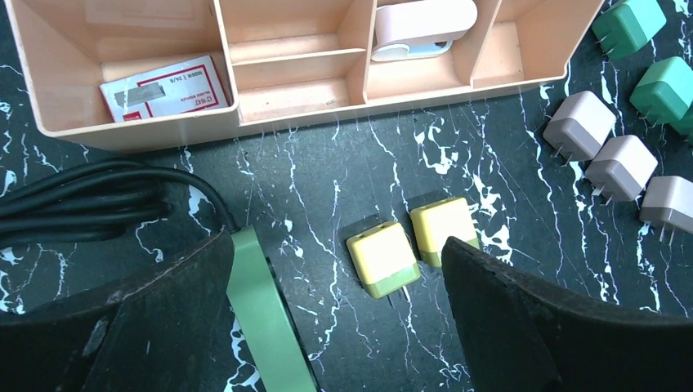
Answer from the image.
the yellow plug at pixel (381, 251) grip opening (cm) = 4.3
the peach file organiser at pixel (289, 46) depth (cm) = 24.7
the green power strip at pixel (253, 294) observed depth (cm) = 21.1
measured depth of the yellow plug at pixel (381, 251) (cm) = 25.0
